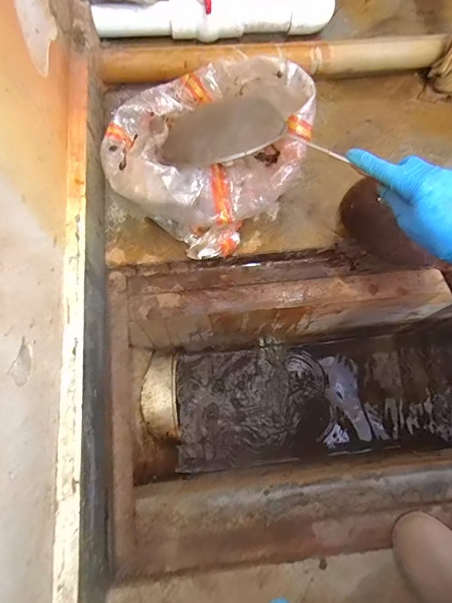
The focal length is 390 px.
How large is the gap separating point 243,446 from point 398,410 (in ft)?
1.655

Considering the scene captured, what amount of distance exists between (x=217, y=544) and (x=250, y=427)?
1.160ft

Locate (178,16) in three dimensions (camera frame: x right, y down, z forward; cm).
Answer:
(-8.4, -50.8, 69.6)

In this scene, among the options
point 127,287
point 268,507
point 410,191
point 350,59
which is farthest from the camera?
point 350,59

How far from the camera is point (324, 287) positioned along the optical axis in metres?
0.640

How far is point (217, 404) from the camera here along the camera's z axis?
0.876 meters

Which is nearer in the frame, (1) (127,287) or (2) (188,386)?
(1) (127,287)

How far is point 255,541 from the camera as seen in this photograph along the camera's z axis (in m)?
0.524

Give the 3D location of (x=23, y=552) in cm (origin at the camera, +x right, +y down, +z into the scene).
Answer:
(-16.5, 20.5, 32.3)

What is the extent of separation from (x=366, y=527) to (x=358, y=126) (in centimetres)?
64.0

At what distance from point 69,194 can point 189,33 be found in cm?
43.6

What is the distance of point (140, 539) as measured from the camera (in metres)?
0.519

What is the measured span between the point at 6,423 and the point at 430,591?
1.602 ft

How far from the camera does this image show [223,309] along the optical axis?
63.2 cm

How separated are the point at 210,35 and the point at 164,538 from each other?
2.712ft

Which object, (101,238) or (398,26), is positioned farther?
(398,26)

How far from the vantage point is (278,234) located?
2.042 ft

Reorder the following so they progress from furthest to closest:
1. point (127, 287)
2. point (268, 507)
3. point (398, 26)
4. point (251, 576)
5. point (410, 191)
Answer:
point (398, 26) → point (127, 287) → point (268, 507) → point (251, 576) → point (410, 191)

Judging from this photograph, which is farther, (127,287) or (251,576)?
(127,287)

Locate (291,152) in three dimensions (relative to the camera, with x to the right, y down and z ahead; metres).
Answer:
(0.087, -0.196, 0.515)

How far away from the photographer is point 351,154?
1.471 ft

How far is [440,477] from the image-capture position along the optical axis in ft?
1.875

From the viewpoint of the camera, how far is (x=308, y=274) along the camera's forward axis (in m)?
0.641
